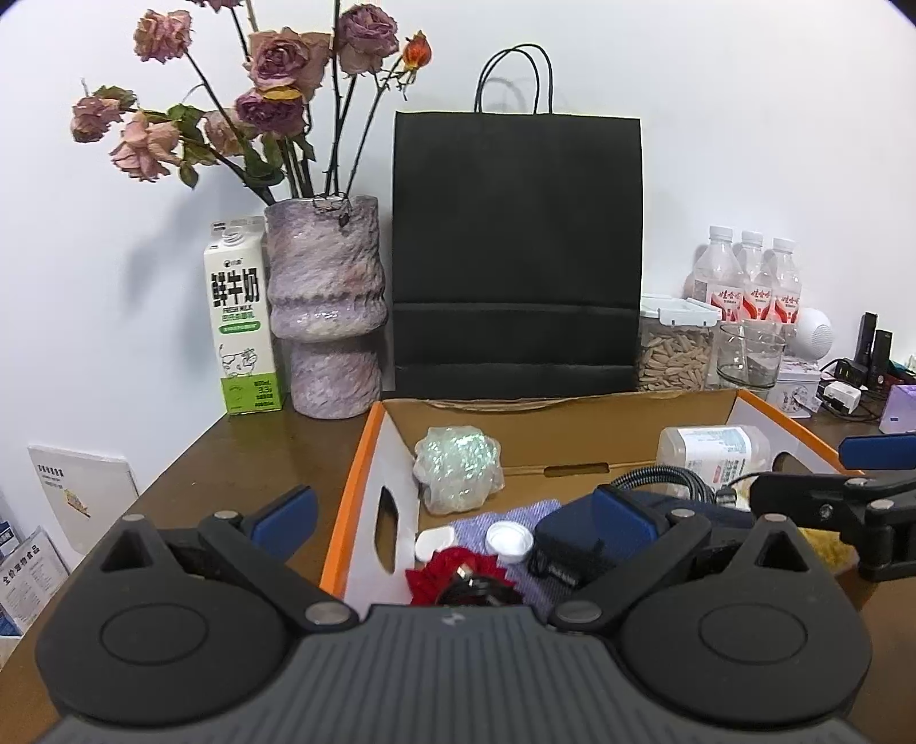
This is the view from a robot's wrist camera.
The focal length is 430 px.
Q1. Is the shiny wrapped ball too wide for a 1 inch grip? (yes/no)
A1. Yes

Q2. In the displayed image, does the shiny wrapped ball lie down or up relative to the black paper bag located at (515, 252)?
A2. Down

